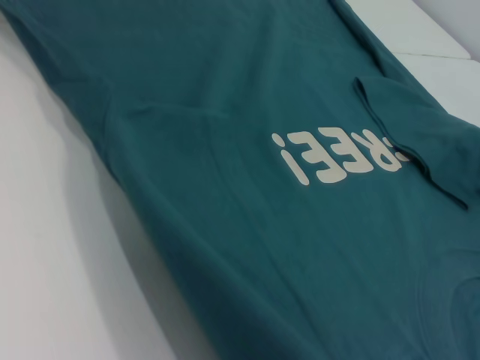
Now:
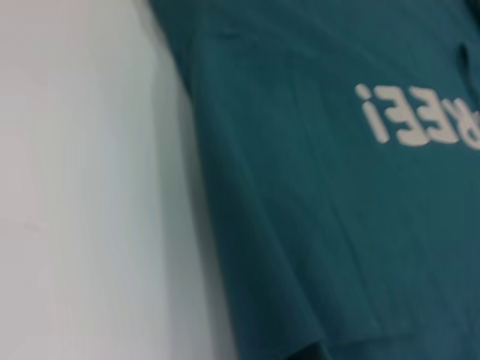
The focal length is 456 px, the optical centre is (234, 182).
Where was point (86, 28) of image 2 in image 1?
[19, 143]
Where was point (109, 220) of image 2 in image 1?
[59, 348]
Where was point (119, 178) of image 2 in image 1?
[66, 298]
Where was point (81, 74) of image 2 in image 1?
[16, 192]
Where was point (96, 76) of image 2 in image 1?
[33, 191]
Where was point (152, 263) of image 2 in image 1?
out of view
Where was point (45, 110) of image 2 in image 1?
out of view
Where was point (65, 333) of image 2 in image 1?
out of view
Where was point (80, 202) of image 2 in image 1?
[25, 335]
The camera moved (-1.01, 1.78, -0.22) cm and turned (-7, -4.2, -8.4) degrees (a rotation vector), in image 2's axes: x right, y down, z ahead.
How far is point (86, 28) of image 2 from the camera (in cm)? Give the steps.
Match in image 1: (19, 143)
Lens distortion: small
Corrected for the turn = (19, 143) rotated by (7, 4.2, 8.4) degrees = (66, 60)
Parallax in y = 60 − 28 = 32 px
Pixels from centre = 60 − 182 = -122 px
Depth = (focal length × move down − pixels from centre × move ahead) / parallax = (456 × 1.78 − (-122) × (-0.22)) / 32 = (811.68 − 26.84) / 32 = 784.84 / 32 = 24.5 cm
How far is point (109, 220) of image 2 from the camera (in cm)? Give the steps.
Match in image 1: (59, 348)
Lens distortion: small
Corrected for the turn = (59, 348) rotated by (7, 4.2, 8.4) degrees = (84, 261)
Parallax in y = 261 − 220 = 41 px
Pixels from centre = 261 − 182 = 79 px
Depth = (focal length × move down − pixels from centre × move ahead) / parallax = (456 × 1.78 − 79 × (-0.22)) / 41 = (811.68 − (-17.38)) / 41 = 829.06 / 41 = 20.2 cm
